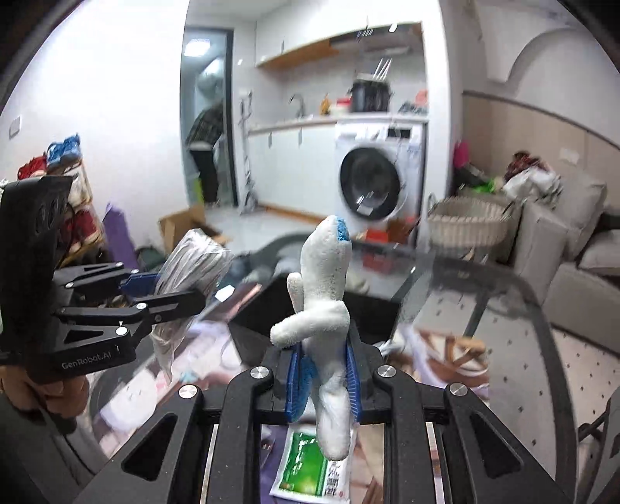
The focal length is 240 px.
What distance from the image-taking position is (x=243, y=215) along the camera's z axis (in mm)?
2296

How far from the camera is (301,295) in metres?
0.111

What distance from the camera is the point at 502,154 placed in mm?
1151

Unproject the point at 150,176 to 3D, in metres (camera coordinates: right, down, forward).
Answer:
(-1.038, -0.565, 1.093)

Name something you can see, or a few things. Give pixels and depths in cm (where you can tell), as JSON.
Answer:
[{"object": "black bin", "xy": [259, 324], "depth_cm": 29.9}, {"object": "green packet", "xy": [305, 466], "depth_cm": 16.7}, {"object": "lace bag", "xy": [189, 267]}]

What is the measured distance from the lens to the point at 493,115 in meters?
1.066

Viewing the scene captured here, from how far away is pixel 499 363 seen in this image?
0.260 metres

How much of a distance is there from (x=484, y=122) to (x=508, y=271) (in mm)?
1414

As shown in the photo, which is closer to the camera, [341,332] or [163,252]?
[341,332]

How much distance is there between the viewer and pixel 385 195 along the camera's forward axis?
4.366ft

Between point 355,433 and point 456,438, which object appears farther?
point 355,433

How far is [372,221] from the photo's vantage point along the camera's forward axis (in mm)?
1423

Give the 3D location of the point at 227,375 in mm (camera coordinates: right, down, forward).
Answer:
(-119, 135, 263)

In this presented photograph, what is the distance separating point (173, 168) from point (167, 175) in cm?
5.9

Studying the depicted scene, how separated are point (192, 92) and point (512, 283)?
14.394ft

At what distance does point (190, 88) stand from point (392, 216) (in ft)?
12.346

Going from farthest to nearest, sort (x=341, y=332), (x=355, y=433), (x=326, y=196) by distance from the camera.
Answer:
(x=326, y=196) → (x=355, y=433) → (x=341, y=332)

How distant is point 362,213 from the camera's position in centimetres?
144.1
